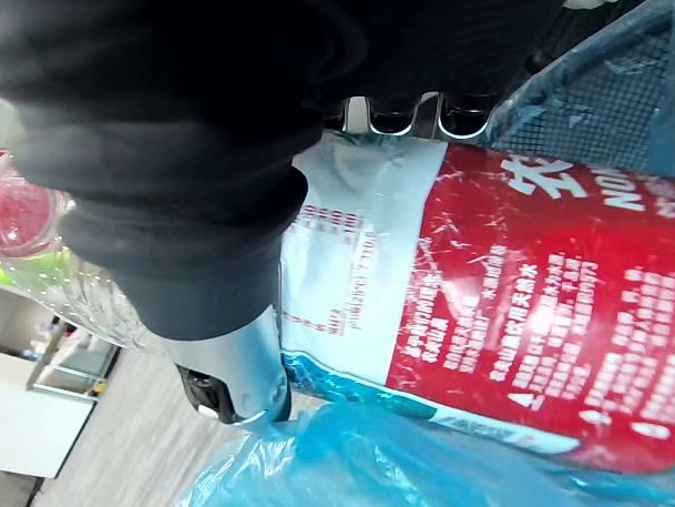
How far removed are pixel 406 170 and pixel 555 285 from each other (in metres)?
0.043

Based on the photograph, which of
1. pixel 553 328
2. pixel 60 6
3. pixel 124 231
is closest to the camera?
pixel 60 6

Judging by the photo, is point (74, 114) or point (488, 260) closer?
point (74, 114)

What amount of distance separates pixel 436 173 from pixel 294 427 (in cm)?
8.1

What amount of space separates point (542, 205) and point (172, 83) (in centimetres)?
8.3

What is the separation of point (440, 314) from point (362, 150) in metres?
0.045

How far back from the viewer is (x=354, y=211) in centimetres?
8.0

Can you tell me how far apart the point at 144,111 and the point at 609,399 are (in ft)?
0.351

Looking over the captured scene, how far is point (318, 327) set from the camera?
8.6cm

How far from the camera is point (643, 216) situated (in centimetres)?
8.4

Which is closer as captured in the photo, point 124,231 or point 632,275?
point 124,231

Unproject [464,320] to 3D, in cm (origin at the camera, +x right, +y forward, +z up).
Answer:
(3.0, 7.8, -1.5)

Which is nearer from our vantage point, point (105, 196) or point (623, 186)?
point (105, 196)

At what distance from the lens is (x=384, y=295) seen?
0.261 feet

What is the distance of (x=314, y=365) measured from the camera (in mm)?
90

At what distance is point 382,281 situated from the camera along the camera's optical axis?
7.9 cm

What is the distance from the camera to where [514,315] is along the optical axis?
7.7 centimetres

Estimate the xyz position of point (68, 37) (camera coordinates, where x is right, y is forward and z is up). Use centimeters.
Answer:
(-3.0, 3.6, 2.4)

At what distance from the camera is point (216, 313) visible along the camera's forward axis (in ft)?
0.228

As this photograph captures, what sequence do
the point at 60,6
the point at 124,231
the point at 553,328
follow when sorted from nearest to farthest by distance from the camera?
the point at 60,6 → the point at 124,231 → the point at 553,328

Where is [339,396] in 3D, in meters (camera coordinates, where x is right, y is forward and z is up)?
(0.001, 0.095, -0.041)

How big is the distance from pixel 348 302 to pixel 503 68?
0.063m

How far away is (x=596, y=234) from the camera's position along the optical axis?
81mm
